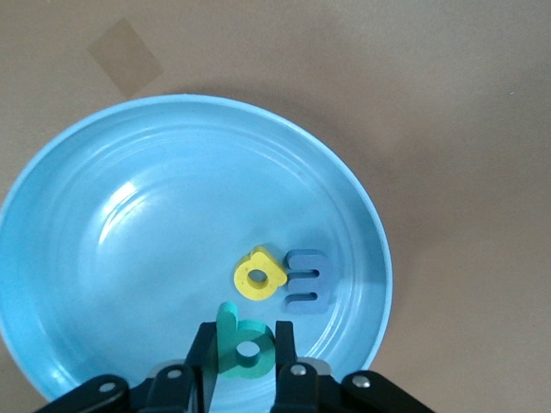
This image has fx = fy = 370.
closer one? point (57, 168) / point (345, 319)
point (57, 168)
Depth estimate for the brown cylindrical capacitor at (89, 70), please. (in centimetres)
No brown cylindrical capacitor in view
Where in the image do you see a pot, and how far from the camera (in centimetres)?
Pot not found
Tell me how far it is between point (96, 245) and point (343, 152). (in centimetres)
14.0
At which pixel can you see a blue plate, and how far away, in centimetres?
(135, 257), 19.7 cm
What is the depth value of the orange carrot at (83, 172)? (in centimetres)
No orange carrot visible
